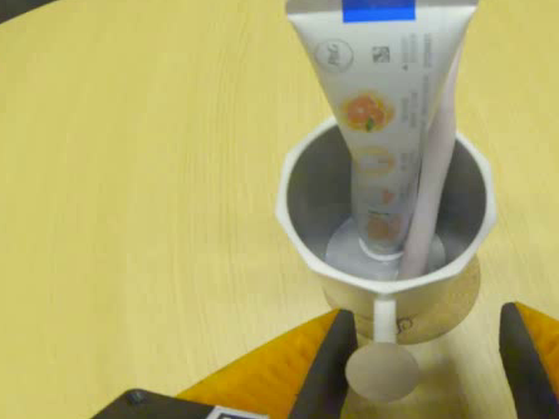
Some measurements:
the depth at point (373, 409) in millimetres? 225
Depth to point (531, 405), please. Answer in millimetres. 84
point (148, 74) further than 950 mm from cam No
